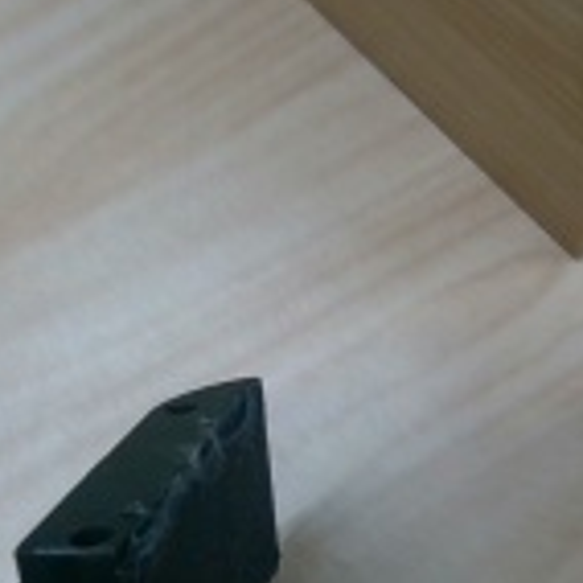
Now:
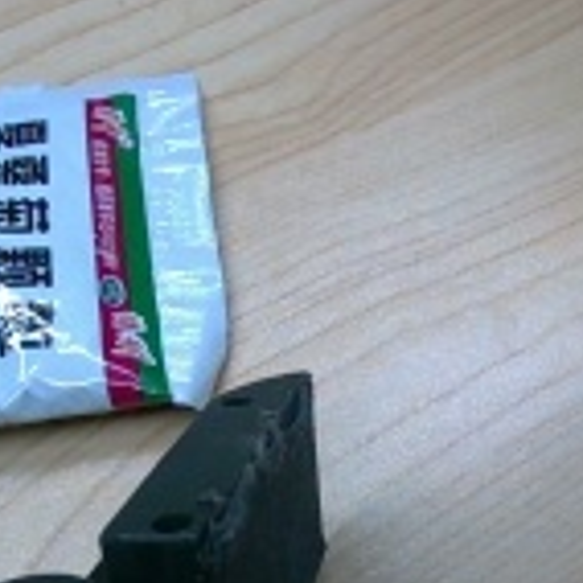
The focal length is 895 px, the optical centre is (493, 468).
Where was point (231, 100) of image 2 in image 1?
out of view
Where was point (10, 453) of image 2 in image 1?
out of view
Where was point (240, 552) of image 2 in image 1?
on the gripper
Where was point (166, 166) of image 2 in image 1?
out of view
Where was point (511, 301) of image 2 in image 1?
hidden
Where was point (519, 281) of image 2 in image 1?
hidden
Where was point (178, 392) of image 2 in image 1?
out of view
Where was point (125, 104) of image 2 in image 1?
out of view
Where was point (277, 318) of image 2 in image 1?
out of view
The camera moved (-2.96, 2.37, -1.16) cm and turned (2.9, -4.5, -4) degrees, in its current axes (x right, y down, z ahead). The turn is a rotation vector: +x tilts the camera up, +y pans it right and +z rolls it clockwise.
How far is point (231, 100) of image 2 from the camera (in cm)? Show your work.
Same point in image 1: out of view, so can't triangulate
Depth by eye ≈ 14.2 cm
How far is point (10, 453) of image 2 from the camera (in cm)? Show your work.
Same point in image 1: out of view, so can't triangulate
Depth by eye ≈ 11.2 cm
